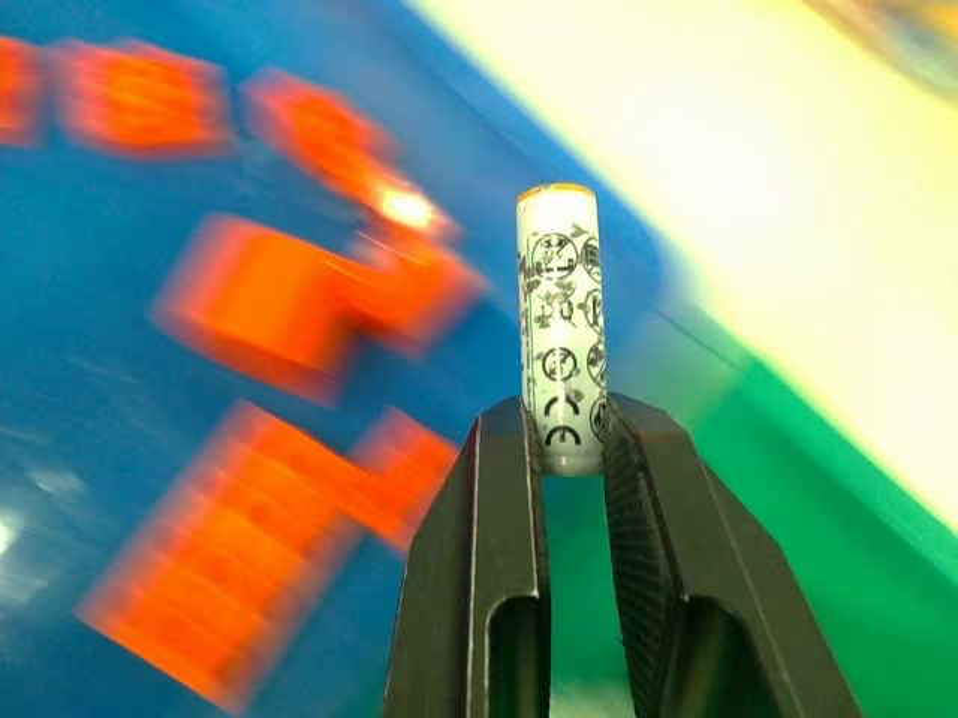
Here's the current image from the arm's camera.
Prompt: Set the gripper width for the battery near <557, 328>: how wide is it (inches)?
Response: Approx. 0.5 in.

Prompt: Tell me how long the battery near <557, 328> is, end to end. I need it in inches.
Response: Approx. 1.9 in.

